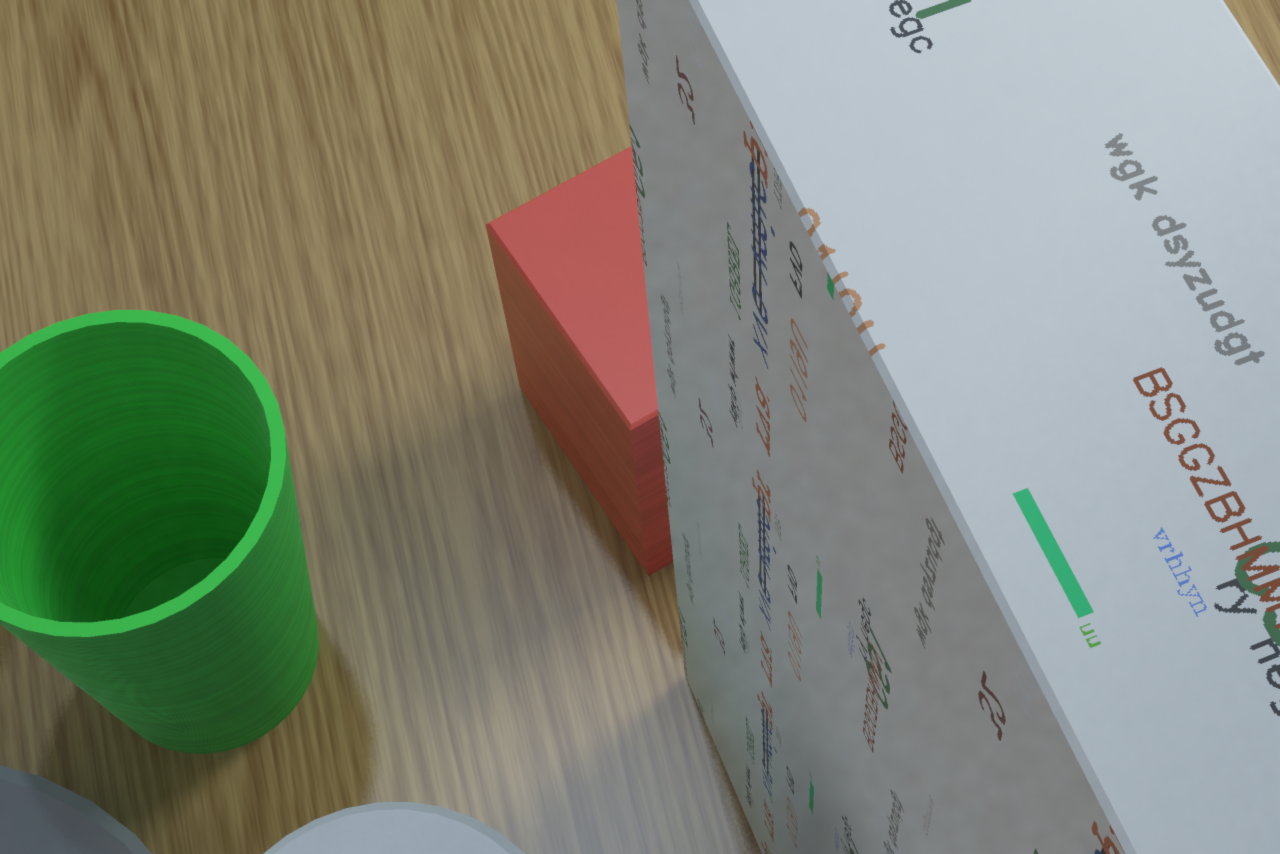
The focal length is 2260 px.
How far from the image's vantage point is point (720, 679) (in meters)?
0.471

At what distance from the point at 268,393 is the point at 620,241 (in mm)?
88

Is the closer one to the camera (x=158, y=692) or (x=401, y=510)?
(x=158, y=692)

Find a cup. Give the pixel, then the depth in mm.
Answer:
(147, 520), 532 mm

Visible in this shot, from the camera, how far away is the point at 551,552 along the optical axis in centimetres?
55.1

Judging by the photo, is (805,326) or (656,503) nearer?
(805,326)

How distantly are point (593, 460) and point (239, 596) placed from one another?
0.352 feet

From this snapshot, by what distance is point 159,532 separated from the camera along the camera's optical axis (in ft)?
1.763

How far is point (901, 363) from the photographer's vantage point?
0.796 feet

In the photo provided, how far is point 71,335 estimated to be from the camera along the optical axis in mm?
474

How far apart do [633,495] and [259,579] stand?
93 millimetres

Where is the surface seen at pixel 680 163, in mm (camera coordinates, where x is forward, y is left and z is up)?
(310, -6, 36)

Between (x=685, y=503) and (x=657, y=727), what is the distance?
0.116 m

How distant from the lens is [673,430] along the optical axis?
408mm

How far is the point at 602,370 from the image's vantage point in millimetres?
486

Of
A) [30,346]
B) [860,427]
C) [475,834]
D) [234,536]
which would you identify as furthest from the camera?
[234,536]

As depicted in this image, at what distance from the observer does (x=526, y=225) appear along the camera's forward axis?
504 mm

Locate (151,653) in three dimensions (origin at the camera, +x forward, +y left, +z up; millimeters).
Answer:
(455, 98, -46)
